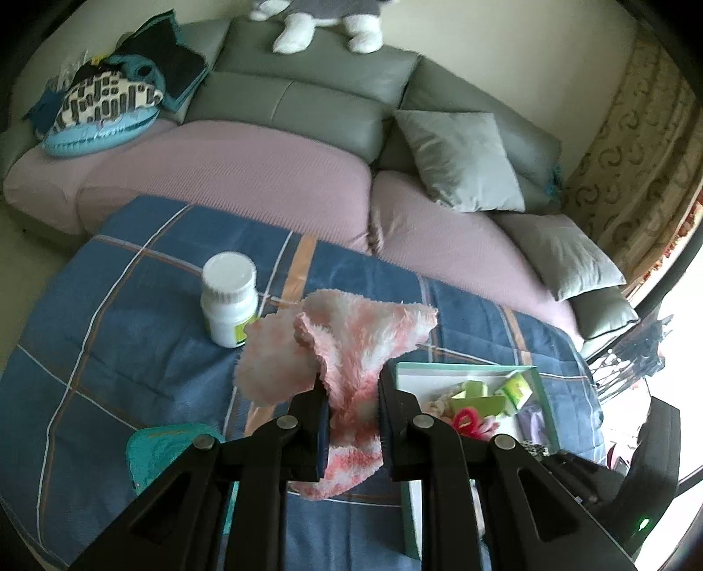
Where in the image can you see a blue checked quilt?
(110,316)

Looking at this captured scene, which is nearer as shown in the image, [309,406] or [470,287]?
[309,406]

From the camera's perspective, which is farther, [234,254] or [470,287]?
[470,287]

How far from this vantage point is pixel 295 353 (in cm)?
11.1

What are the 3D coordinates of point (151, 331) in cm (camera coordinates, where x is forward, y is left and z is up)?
(24.3, 22.3, -3.3)

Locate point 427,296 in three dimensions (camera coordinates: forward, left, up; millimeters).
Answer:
(441, -130, 9)

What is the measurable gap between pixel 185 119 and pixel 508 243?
125.0cm

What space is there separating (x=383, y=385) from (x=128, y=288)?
33.4cm

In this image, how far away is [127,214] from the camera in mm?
328

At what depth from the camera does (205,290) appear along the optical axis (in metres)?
0.216

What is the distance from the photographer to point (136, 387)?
0.202m

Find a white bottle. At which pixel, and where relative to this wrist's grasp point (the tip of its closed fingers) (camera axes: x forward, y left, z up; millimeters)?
(229, 303), offset (92, 107, 33)

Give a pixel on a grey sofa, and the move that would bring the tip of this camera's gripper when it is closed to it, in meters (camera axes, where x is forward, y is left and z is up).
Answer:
(308, 101), offset (0.599, 0.144, 0.721)

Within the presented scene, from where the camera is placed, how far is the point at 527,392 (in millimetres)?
345

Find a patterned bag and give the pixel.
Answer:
[101,114]

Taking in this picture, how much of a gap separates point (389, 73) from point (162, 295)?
3.387 ft

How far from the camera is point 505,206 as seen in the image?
77.1 centimetres

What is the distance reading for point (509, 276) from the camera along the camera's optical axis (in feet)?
2.000

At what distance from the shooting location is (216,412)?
228 millimetres

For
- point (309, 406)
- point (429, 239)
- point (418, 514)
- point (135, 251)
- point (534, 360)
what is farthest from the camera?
point (429, 239)

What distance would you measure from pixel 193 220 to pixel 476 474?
1.523 feet
